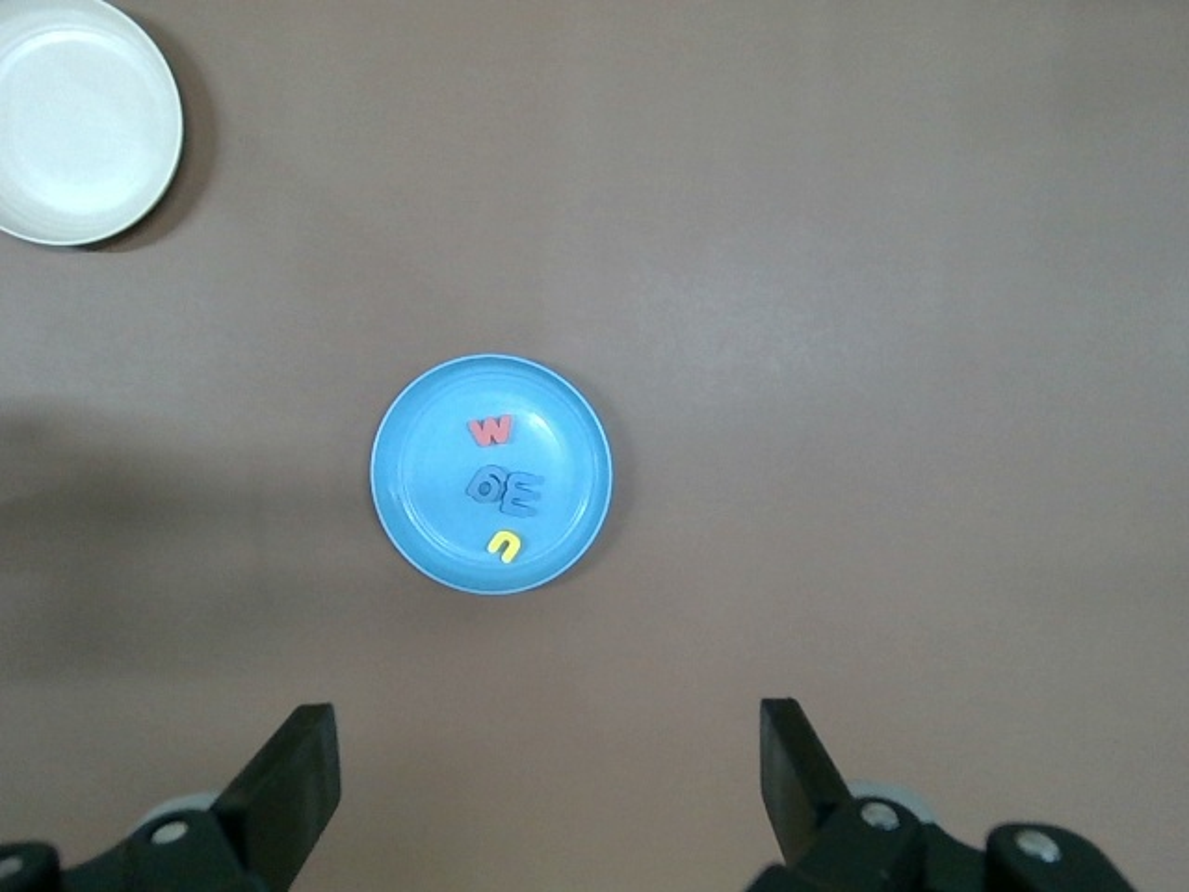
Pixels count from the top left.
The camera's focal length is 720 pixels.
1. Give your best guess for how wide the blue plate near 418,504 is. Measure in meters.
About 0.198 m
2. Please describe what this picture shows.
The picture shows a blue plate holding several small coloured characters and a white plate partly out of view, both on a plain brownish surface, with two dark gripper fingers at the lower edge.
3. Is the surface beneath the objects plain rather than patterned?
Yes, it is plain.
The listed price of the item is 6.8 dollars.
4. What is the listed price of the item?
The listed price of the item is 6.8 dollars.
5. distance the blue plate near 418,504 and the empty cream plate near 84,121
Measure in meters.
About 0.416 m
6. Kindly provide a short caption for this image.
A gripper is positioned above a tabletop with two plates.
